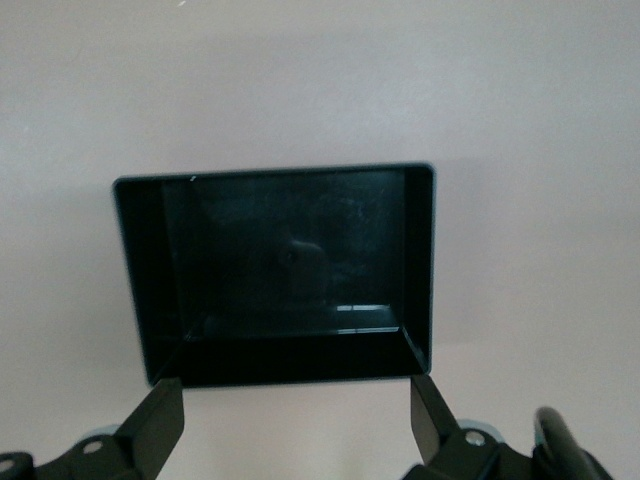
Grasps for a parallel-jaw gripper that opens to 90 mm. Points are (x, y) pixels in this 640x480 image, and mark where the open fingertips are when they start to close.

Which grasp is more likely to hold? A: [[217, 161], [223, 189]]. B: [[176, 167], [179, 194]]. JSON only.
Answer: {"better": "A", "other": "off_balance"}

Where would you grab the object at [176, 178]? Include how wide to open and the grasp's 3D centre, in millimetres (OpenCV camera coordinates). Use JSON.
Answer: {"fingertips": [[228, 162], [230, 187]], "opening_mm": 29, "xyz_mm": [-112, -80, 467]}

